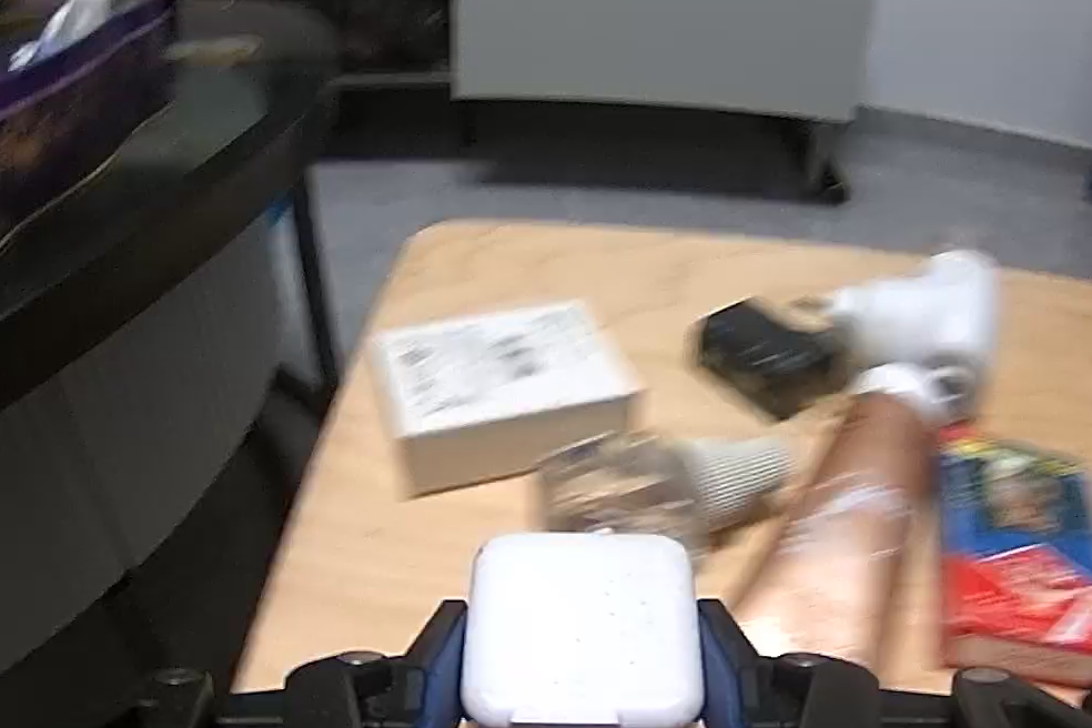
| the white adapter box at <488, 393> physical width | 0.081 metres |
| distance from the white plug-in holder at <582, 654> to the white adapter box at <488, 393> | 0.139 metres |
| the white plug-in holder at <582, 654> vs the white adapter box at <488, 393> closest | the white plug-in holder |
